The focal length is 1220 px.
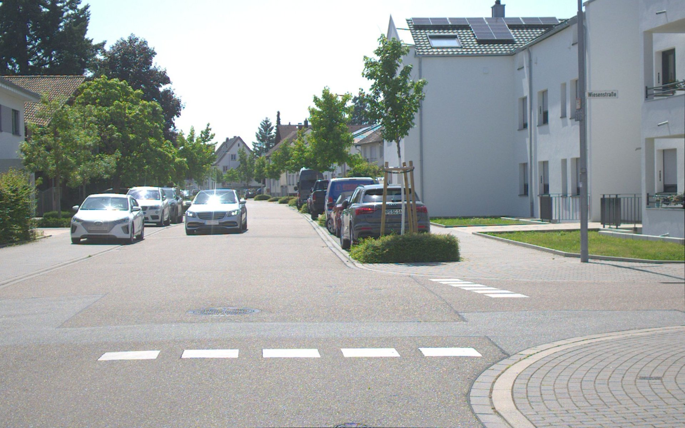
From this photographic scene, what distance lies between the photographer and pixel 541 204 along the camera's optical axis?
2044 inches

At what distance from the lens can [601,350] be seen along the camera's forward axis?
1114 cm

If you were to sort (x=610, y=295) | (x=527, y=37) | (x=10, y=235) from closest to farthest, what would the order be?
(x=610, y=295)
(x=10, y=235)
(x=527, y=37)

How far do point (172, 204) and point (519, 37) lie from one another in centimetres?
1794

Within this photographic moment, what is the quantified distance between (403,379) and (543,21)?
50.7m

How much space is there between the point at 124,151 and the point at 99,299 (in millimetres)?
57357

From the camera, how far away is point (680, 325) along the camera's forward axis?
1299 cm

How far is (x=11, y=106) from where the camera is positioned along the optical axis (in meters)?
56.5

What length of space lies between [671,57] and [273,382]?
2895 centimetres

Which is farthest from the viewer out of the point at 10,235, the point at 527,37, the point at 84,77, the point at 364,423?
the point at 84,77

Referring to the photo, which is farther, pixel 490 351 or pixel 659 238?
pixel 659 238

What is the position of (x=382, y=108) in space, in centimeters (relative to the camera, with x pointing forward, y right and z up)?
(2541, 89, 210)

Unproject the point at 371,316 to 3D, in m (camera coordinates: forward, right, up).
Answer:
(13.77, 0.35, -1.19)

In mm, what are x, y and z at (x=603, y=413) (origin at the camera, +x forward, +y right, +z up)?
(8102, 1747, -1346)

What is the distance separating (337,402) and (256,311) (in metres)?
5.70

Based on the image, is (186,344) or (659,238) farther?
(659,238)

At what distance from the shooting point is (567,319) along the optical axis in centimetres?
1354

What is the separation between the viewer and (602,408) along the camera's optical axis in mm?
8240

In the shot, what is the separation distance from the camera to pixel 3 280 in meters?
20.8

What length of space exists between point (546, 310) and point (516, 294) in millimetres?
1941

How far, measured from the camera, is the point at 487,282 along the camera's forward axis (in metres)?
18.8

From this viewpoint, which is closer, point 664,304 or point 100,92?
point 664,304

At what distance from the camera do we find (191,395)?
883cm
